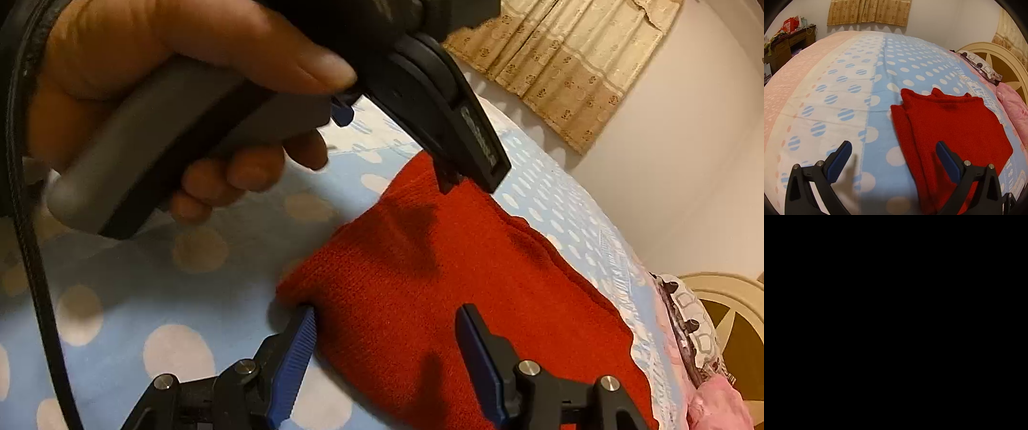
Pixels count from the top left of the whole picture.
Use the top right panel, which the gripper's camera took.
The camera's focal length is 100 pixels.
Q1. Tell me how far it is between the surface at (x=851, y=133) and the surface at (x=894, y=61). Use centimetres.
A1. It comes to 28.9 centimetres.

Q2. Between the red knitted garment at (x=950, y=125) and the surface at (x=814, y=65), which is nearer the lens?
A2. Going with the red knitted garment at (x=950, y=125).

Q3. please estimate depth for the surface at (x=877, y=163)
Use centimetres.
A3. I'd say 12.4 centimetres.

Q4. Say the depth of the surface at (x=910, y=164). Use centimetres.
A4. It's roughly 12.0 centimetres from the lens.

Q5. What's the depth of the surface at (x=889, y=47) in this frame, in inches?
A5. It's 17.0 inches away.

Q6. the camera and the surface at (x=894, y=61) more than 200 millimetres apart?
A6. yes

